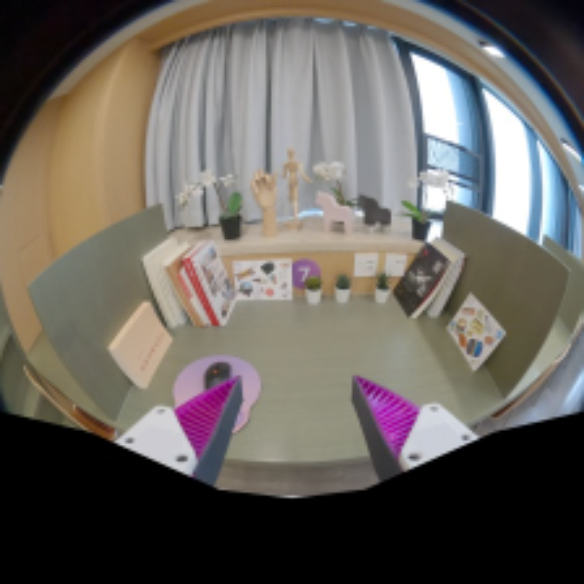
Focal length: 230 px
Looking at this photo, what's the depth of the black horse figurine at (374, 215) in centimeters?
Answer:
78.6
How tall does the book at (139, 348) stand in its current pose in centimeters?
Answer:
14.5
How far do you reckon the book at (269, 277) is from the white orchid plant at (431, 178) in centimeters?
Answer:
69.2
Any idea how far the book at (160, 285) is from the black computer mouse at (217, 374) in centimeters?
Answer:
35.3
